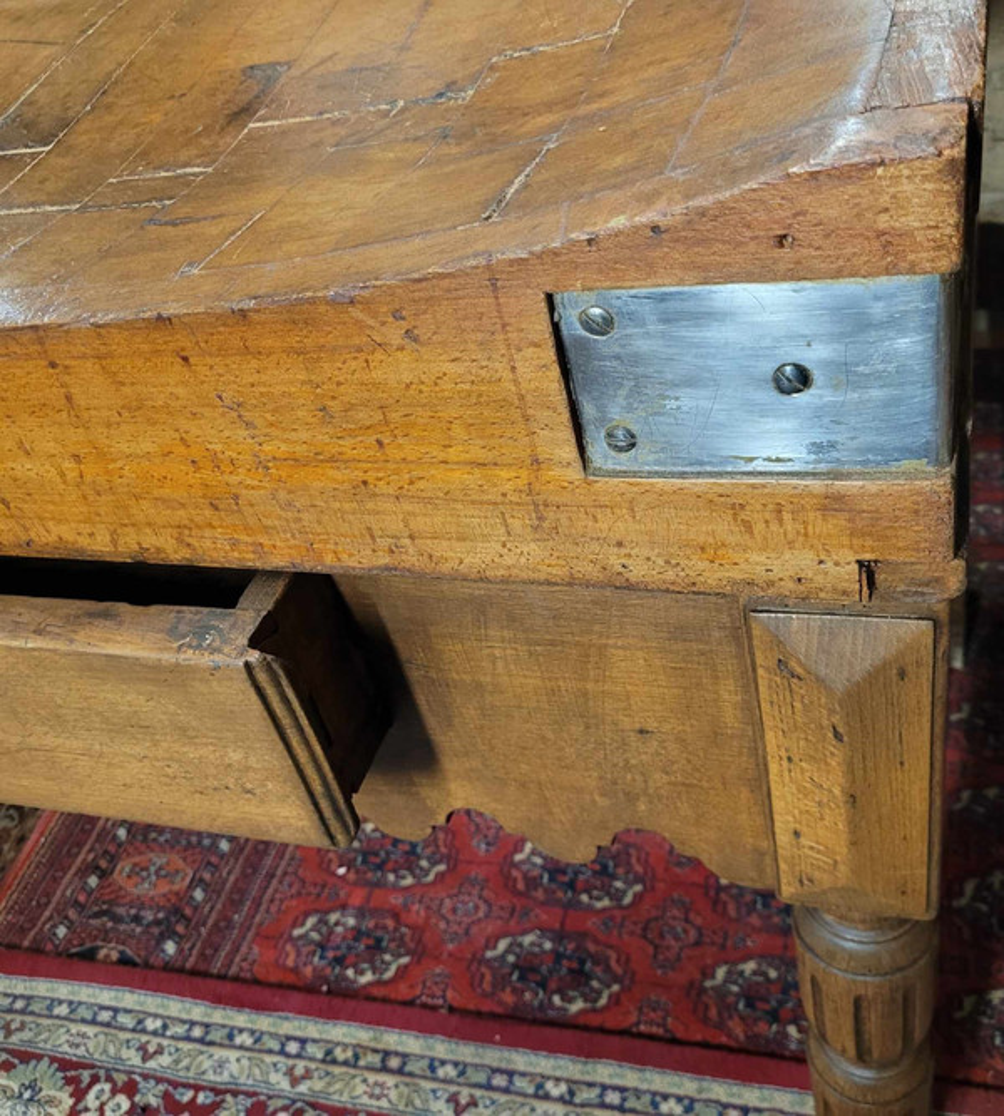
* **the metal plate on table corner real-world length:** 160 mm
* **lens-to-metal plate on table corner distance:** 849 mm
